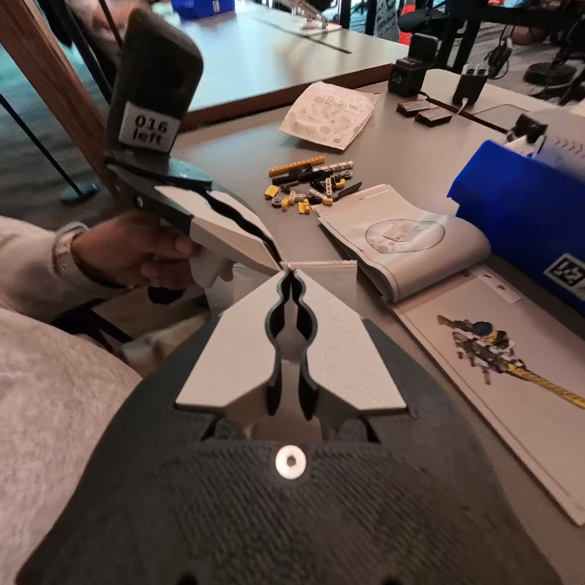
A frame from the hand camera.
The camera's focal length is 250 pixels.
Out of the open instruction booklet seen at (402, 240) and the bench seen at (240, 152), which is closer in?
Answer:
the open instruction booklet
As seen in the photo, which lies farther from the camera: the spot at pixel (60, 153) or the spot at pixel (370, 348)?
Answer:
the spot at pixel (60, 153)
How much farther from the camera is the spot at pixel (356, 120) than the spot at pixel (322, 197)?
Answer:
roughly 10.9cm
